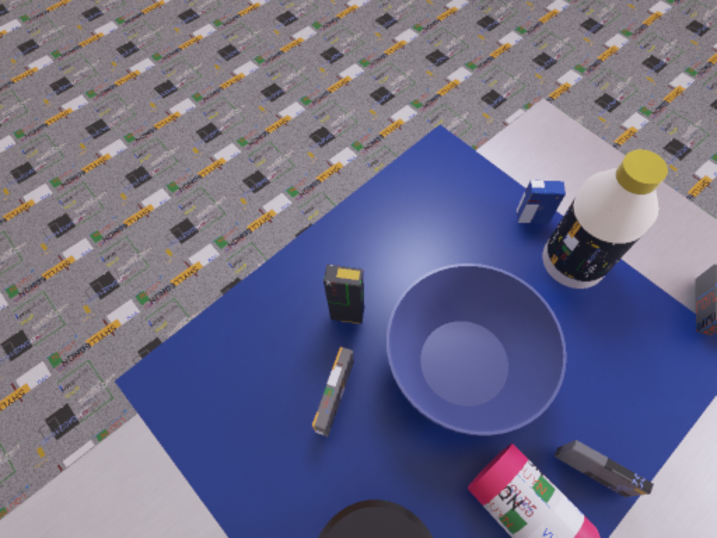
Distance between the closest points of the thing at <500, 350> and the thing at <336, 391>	3 centimetres
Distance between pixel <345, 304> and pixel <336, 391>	7 centimetres
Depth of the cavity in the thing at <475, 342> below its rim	5 centimetres
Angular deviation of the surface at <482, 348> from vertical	90 deg
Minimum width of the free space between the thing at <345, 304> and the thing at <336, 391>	3 centimetres
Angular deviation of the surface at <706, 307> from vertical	0 deg
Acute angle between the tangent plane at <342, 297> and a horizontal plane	90 deg
